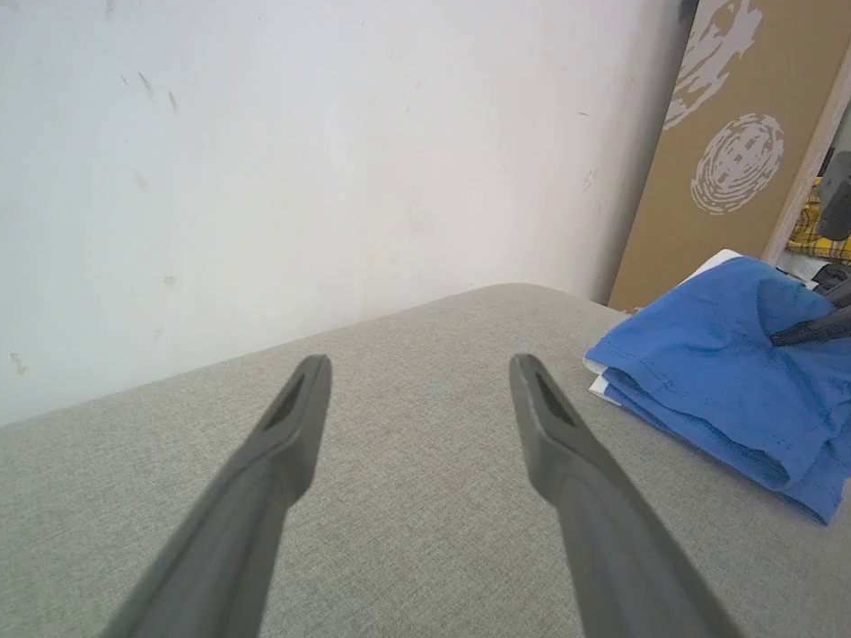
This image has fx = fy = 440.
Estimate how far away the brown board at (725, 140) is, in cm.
75.3
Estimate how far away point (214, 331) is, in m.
0.46
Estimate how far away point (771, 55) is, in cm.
70.9
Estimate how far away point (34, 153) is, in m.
0.32
